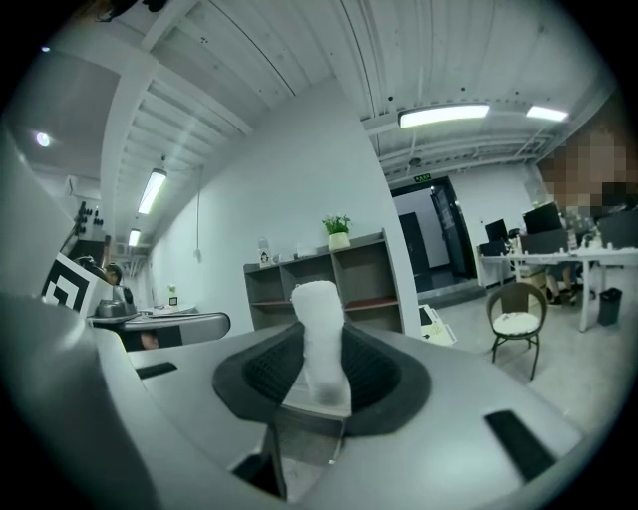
In this picture, how far from the camera is the point at (206, 287)? ~1.38 m
What is the distance between the camera and the point at (190, 216)? ~1.65 m
Length of the straight line joining the point at (383, 321) and the point at (428, 293)? ~2.76 m
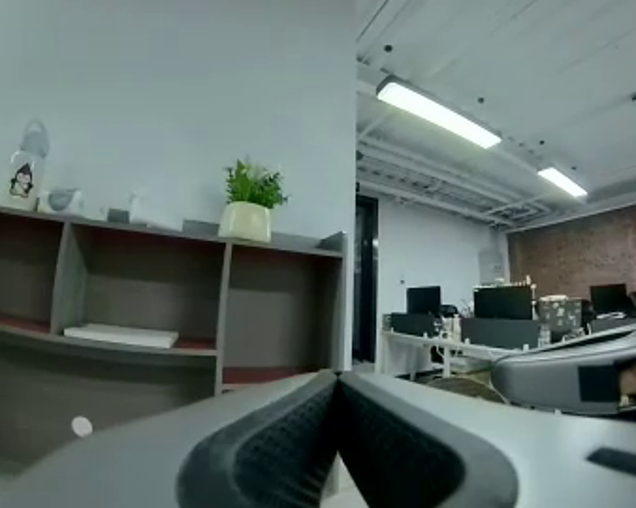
In this picture, how far from the camera is the point at (471, 79)? ~1.85 m
What is the distance between the camera and the point at (465, 224)? ~4.44 m
Length of the straight line joining the point at (285, 452) and the point at (465, 224)? ~5.06 m
